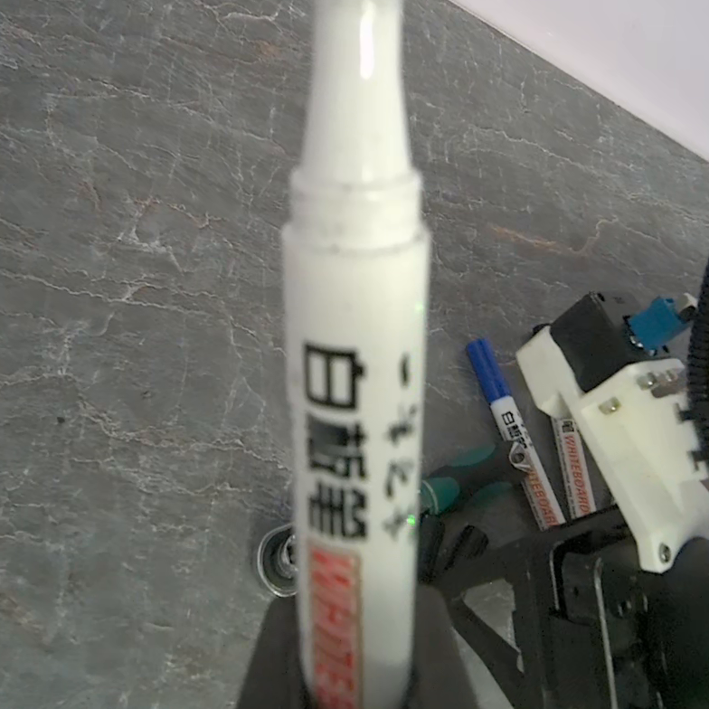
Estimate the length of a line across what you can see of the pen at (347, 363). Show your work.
Actual size ≈ 1.4 cm
Edge pixels: (286, 363), (425, 363)
Size in the image = 425 − 286 = 139 px
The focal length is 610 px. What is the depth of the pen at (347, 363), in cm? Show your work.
Distance from the camera = focal length × actual size / size in the image = 610 × 1.4 / 139 = 6.1 cm
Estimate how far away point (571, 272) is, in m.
0.425
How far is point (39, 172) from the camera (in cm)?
31.2
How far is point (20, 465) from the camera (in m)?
0.255
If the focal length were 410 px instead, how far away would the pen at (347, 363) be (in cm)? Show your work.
Distance from the camera = focal length × actual size / size in the image = 410 × 1.4 / 139 = 4.1 cm
